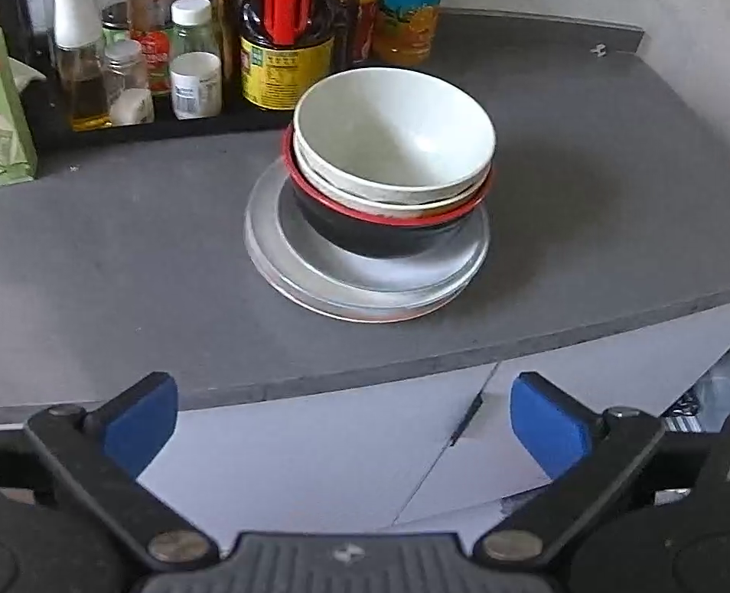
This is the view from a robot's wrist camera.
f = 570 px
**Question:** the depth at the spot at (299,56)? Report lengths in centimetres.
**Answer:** It's about 52.3 cm away.

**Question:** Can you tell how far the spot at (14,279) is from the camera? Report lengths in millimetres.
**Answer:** 431 mm.

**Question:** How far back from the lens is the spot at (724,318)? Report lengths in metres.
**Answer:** Maybe 0.613 m.

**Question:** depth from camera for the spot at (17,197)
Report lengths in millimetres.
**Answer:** 487 mm, roughly.

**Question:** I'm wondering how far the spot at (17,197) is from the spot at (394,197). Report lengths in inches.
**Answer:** I'd say 15.2 in.

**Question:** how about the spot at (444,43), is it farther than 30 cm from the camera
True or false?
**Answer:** True

